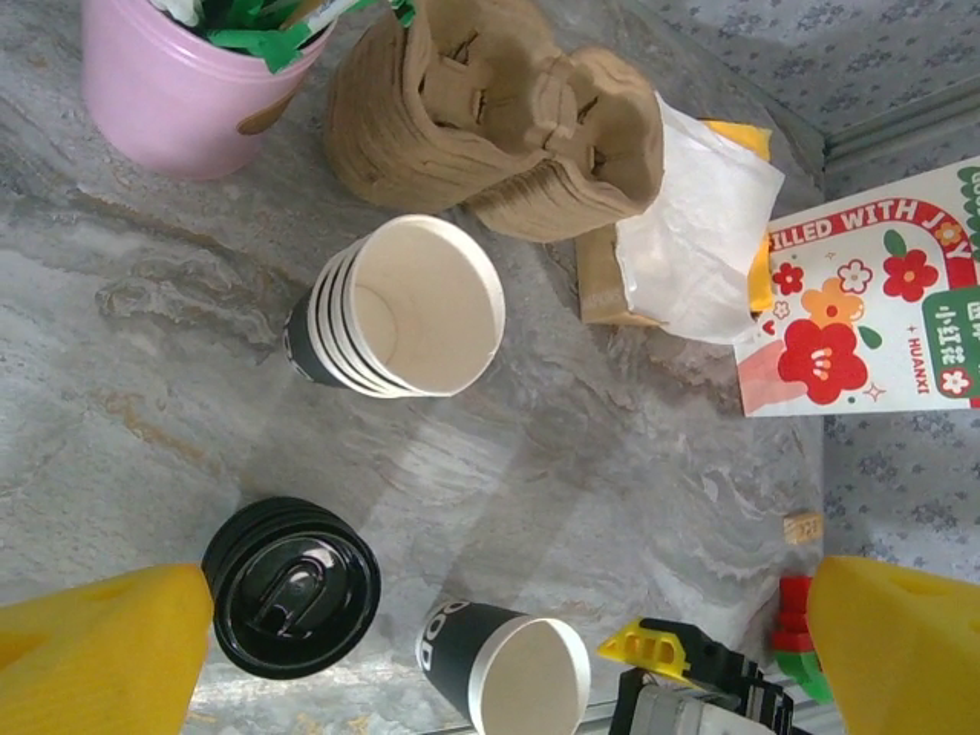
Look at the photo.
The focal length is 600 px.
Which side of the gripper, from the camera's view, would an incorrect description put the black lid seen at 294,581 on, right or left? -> right
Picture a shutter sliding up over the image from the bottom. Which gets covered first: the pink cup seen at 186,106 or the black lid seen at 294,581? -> the black lid
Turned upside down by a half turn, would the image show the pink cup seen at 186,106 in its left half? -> no
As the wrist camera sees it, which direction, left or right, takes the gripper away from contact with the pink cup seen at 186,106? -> right
